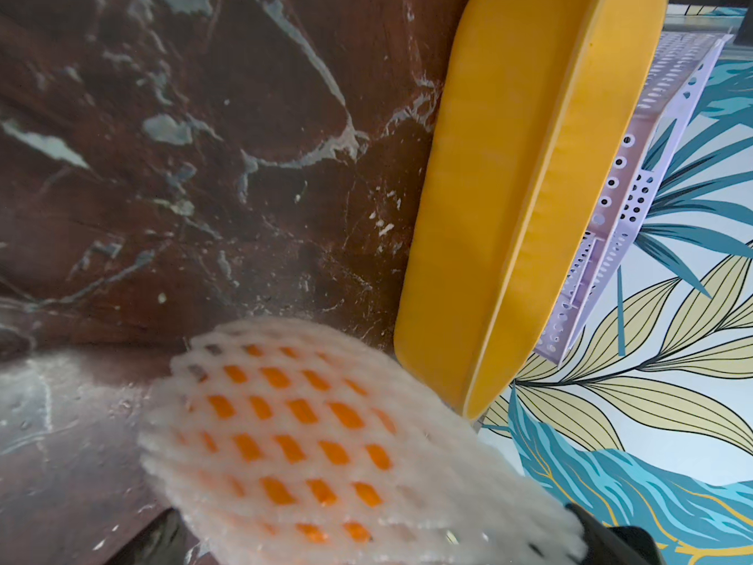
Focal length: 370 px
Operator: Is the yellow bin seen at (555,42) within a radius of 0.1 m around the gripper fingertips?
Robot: no
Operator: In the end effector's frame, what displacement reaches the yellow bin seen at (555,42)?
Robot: right 0.072 m, up 0.109 m, forward 0.111 m
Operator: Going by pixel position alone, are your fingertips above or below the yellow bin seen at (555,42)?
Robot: below
